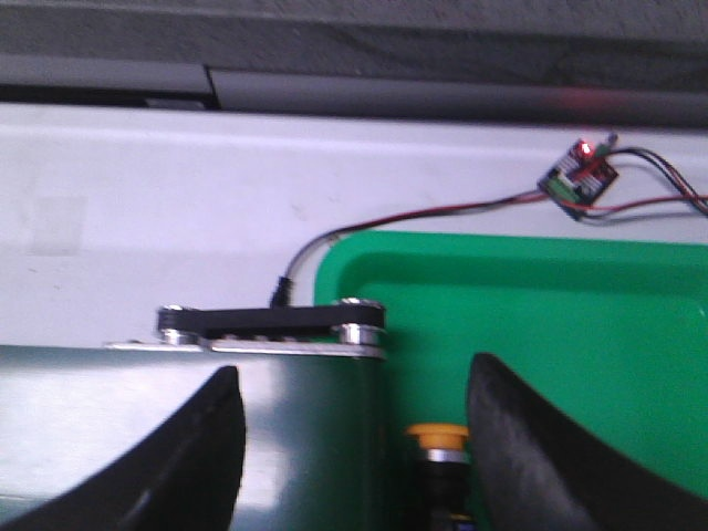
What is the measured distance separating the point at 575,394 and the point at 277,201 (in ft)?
0.698

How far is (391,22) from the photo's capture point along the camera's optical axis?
11.44 inches

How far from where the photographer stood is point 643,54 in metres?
0.305

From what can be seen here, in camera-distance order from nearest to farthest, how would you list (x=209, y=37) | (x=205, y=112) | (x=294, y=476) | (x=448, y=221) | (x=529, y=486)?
(x=529, y=486)
(x=294, y=476)
(x=209, y=37)
(x=448, y=221)
(x=205, y=112)

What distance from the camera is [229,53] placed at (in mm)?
313

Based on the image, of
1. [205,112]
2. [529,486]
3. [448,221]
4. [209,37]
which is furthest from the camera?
[205,112]

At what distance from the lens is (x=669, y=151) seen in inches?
14.58

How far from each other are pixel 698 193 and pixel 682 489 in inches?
13.70

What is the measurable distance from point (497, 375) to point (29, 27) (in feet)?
1.048

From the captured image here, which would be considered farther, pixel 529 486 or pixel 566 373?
pixel 566 373

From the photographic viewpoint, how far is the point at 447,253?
307 mm

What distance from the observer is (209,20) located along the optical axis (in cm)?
29.2

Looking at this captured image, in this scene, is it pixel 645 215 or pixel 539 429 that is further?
pixel 645 215

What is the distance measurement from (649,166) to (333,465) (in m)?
0.285

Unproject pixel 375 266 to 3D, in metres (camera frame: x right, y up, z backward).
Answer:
(0.014, -0.008, -0.314)

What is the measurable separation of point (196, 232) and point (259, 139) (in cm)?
7.8

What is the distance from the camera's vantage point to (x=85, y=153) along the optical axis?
0.361 m

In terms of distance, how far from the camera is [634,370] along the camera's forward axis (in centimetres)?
31.6

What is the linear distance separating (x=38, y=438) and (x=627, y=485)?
0.786ft

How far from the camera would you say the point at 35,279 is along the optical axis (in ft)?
1.069

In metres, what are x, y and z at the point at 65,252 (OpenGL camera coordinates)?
(-0.173, 0.000, -0.334)

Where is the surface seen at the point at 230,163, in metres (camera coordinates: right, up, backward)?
(-0.080, 0.059, -0.362)

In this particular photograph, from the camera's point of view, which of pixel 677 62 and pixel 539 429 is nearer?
pixel 539 429
